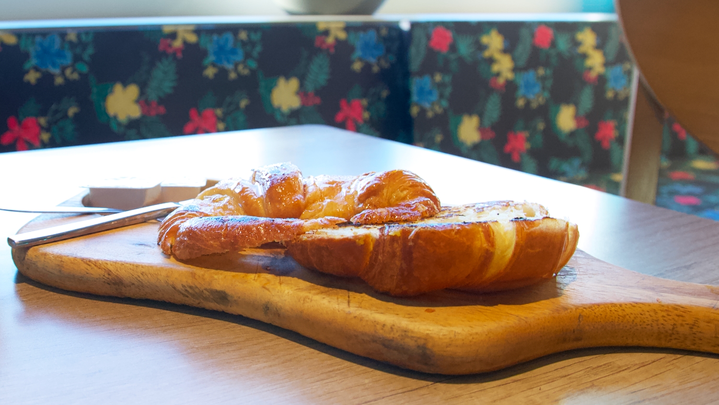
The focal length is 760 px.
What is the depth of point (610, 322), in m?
0.307
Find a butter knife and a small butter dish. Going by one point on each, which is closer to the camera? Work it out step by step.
Butter knife: at (92, 226), depth ~ 38.8 cm
Small butter dish: at (124, 192), depth ~ 43.1 cm
Compare the depths: 38.8 < 43.1
Closer: butter knife
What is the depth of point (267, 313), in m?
0.321
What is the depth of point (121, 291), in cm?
34.6
